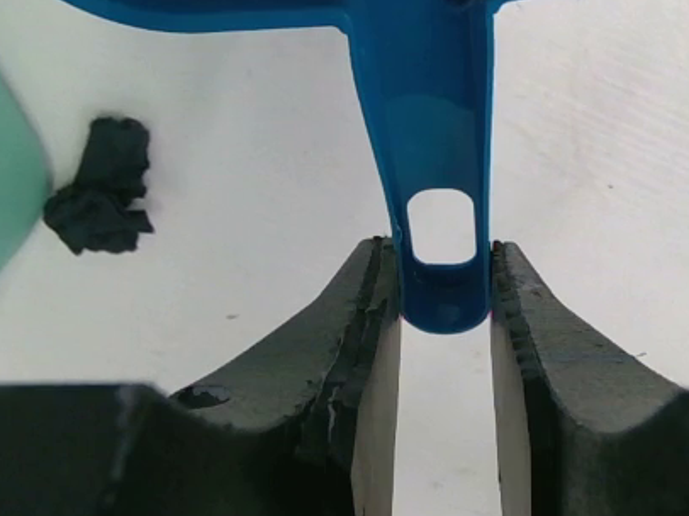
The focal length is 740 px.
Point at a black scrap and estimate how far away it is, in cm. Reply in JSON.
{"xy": [100, 187], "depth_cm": 33.5}
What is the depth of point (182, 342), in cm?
38.8
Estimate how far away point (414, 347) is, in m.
0.392
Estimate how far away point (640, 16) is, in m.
0.311
